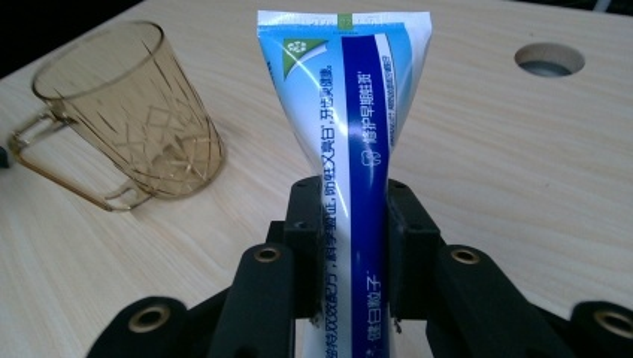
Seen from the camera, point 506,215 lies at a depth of 0.191 m.
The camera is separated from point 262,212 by 0.224 m.
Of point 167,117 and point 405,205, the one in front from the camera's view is point 405,205.
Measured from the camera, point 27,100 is 0.382 m away.
